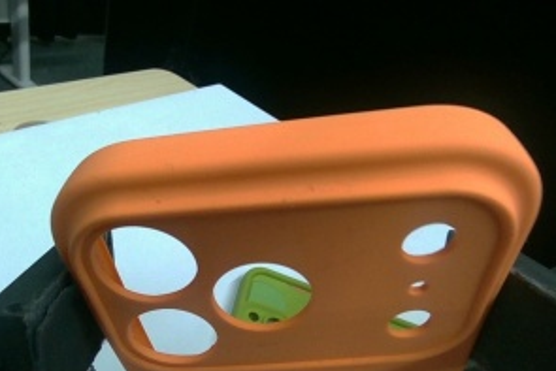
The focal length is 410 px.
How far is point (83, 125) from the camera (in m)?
0.373
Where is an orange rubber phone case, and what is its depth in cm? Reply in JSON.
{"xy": [306, 193], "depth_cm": 5.8}
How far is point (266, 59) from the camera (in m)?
1.193
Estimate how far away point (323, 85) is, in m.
1.038
